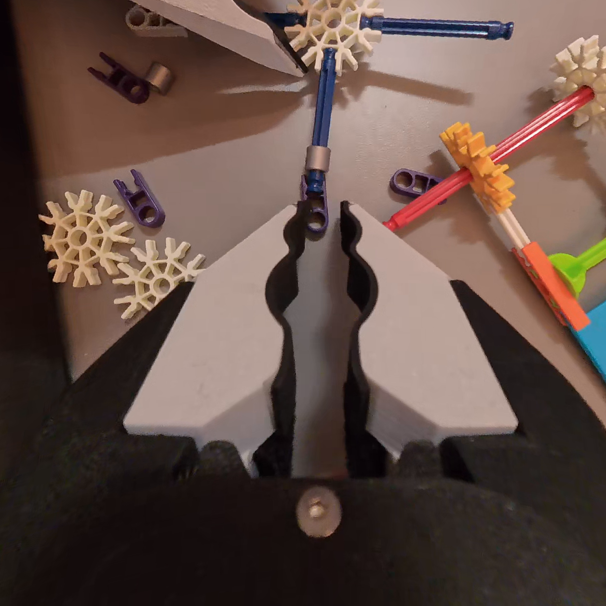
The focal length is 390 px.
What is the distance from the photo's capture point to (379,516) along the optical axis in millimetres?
54

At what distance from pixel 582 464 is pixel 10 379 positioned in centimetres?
16.8

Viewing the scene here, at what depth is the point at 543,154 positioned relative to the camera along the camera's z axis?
15.0 centimetres

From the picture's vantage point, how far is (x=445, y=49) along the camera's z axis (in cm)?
14.7

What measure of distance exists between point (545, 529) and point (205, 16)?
0.468ft

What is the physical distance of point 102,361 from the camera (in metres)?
0.078

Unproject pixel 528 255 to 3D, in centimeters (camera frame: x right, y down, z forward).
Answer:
(8.5, -1.9, 14.0)

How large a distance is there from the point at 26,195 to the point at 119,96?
5.3 cm

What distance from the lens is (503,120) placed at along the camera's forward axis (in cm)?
14.9

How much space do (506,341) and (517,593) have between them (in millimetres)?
43

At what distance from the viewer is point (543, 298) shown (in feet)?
0.510

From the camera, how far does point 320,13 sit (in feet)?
0.428

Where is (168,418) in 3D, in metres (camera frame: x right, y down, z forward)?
(-0.022, 0.018, 0.069)

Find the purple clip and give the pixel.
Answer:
(315,215)

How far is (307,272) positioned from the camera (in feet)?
0.519
